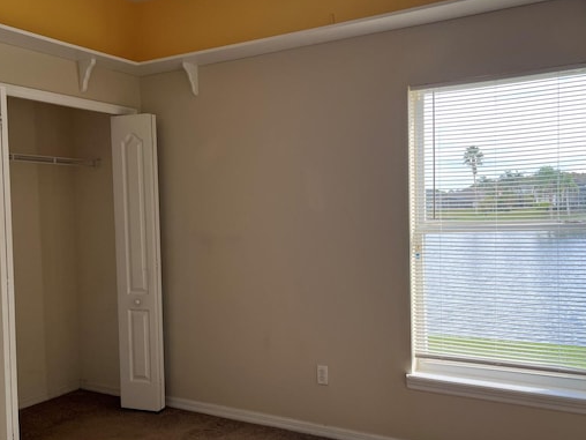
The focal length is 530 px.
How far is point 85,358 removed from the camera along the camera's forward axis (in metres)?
4.49

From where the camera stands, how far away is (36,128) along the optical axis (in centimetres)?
423

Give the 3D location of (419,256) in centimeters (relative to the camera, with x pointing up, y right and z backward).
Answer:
(-22, 76, -314)

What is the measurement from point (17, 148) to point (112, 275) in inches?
47.8

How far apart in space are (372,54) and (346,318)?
1.61 metres

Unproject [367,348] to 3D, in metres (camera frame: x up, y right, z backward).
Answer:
(-0.79, 0.46, -3.22)

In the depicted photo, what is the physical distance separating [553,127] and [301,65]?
5.05 feet

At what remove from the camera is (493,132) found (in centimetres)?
292

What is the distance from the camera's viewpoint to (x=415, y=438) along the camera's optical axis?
307 cm

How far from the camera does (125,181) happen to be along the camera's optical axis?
12.6 ft

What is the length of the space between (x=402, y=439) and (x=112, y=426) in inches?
77.6

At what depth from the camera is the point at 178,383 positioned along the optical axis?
3.97 metres

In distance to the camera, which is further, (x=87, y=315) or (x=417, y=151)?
(x=87, y=315)

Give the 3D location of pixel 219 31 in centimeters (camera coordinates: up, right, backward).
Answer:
(131, -51, -371)

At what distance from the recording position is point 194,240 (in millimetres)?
3848

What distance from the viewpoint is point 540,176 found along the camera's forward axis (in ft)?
9.21

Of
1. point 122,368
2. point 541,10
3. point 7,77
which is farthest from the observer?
point 122,368

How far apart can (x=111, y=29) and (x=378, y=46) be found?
202cm

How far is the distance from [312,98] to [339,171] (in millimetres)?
504

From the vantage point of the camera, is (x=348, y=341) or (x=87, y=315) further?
(x=87, y=315)

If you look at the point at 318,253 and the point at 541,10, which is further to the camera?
the point at 318,253

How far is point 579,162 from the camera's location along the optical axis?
8.91 feet

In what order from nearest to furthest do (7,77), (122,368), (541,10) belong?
(541,10), (7,77), (122,368)
